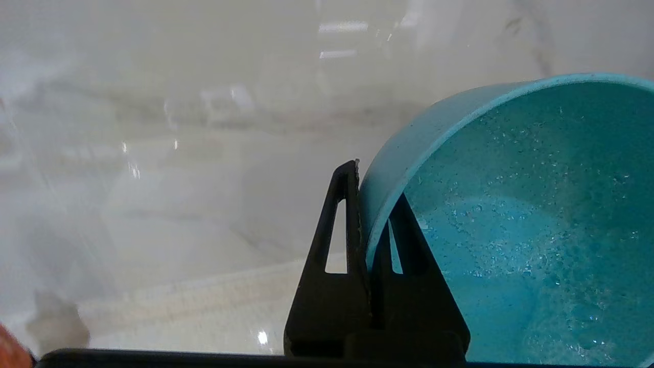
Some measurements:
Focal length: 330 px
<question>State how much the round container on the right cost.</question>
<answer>The photo doesn't show what the container cost, so I can't tell.</answer>
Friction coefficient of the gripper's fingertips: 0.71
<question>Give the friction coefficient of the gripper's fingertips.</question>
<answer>0.71</answer>
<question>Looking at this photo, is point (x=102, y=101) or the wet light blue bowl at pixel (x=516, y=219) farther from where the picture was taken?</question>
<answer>That would be point (x=102, y=101).</answer>
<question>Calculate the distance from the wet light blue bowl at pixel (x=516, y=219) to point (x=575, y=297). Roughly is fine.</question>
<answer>About 0.04 m, straight-line.</answer>
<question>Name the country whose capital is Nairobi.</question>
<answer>Nairobi is the capital of Kenya.</answer>
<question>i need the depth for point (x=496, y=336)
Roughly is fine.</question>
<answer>0.16 m or so.</answer>
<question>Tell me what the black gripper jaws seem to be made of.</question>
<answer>They look like they are made of plastic.</answer>
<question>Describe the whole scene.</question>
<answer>A black two-fingered gripper is at the rim of a light blue bowl with water droplets or bubbles inside it. Behind them is a glossy, pale surface with grey marble-like veining and bright reflections.</answer>
